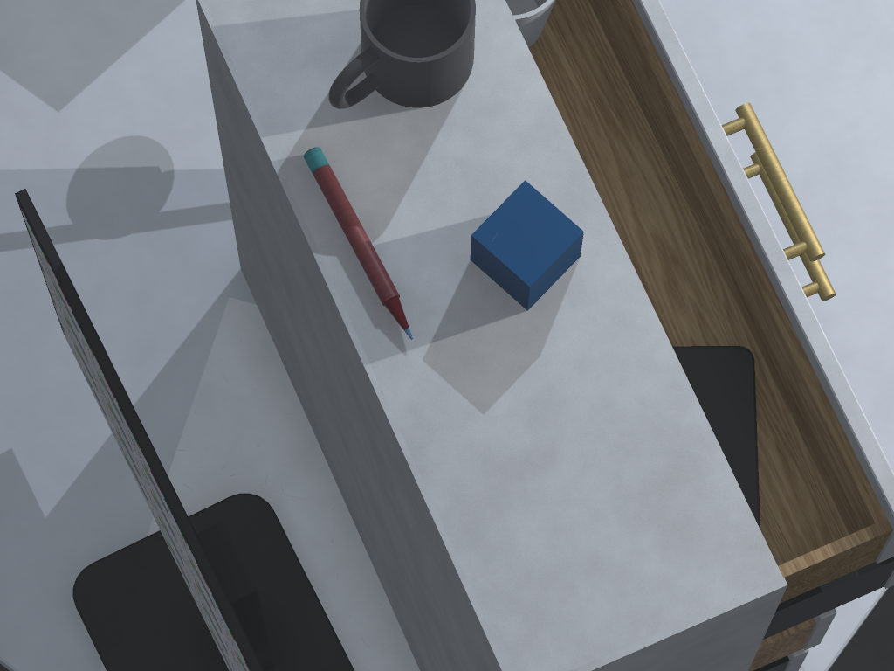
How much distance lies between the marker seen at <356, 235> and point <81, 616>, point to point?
0.62 m

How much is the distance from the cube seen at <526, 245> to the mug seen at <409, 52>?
0.17 m

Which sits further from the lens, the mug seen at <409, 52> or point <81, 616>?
Point <81, 616>

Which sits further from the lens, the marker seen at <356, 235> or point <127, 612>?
Point <127, 612>

